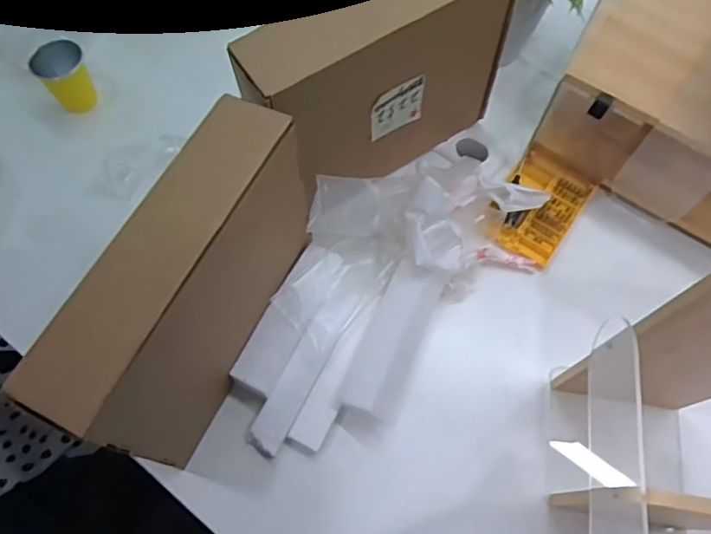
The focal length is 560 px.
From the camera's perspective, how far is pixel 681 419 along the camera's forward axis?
2.229 feet

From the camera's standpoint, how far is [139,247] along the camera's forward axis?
1.489 feet

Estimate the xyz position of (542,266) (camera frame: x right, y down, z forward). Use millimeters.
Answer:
(253, -1, 756)

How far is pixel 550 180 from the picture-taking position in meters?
0.808

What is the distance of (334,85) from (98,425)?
0.451m

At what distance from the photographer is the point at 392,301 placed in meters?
0.719

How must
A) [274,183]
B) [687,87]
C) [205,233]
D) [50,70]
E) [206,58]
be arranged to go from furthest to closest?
[206,58] → [50,70] → [687,87] → [274,183] → [205,233]

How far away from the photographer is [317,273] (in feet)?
2.329

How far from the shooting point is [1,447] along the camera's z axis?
3.380 ft

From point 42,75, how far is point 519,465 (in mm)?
805

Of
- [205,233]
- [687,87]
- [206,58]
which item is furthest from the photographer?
[206,58]

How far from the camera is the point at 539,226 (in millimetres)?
764

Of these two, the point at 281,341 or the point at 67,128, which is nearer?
the point at 281,341

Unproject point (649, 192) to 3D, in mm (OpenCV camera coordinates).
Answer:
(406, -102, 772)

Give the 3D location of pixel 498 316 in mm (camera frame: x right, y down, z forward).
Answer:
(187, 65, 731)

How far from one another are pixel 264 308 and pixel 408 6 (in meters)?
0.405

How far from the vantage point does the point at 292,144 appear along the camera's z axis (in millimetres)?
542

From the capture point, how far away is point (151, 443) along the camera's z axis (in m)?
0.531

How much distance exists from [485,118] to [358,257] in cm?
30.6

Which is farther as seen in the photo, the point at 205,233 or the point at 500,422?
the point at 500,422

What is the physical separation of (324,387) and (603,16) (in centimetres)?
58.4

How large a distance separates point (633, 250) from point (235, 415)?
57.0 centimetres

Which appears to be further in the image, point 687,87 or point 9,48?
point 9,48
